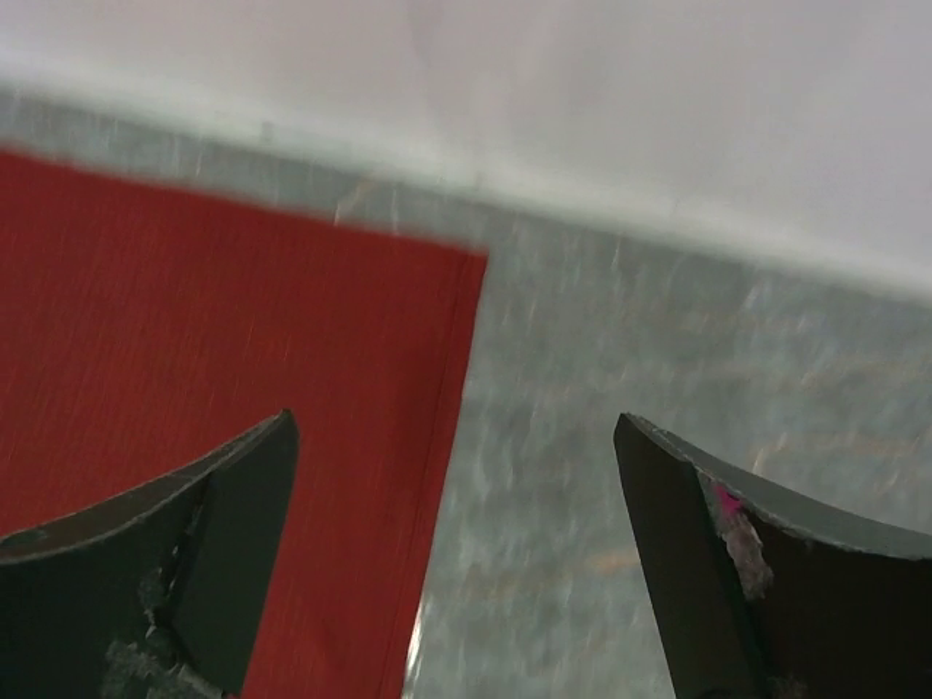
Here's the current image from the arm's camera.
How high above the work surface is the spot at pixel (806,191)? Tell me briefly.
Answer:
It's 37 millimeters up.
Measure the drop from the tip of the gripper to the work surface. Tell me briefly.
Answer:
I'd estimate 112 millimeters.
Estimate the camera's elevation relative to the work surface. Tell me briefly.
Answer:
It's 260 millimeters up.
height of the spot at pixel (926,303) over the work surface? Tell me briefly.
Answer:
It's 0 millimeters up.
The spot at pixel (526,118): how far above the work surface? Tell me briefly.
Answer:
It's 29 millimeters up.
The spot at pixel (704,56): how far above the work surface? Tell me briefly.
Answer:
It's 70 millimeters up.
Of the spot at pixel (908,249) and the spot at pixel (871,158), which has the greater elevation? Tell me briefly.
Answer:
It's the spot at pixel (871,158).
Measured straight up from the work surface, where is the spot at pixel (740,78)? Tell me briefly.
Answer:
Its height is 68 millimeters.
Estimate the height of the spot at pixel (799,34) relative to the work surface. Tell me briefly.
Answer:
Its height is 87 millimeters.
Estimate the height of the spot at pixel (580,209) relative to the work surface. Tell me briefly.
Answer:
It's 0 millimeters up.
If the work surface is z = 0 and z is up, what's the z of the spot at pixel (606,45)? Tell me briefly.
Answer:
It's 61 millimeters up.
